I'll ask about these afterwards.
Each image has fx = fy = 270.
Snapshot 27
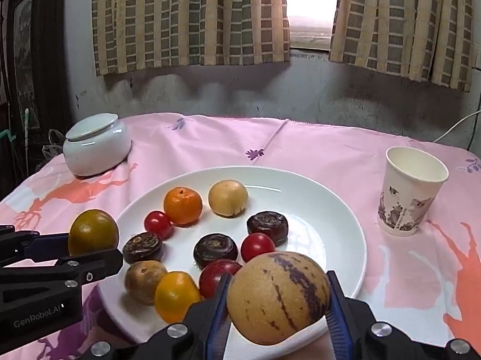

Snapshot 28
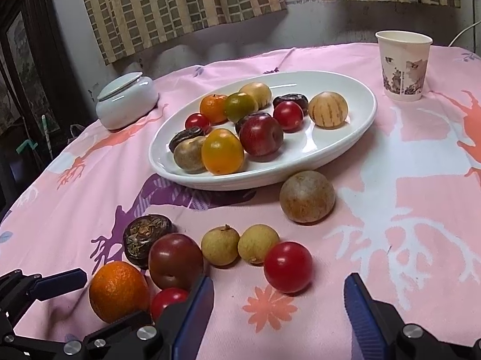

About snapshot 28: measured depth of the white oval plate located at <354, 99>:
285 mm
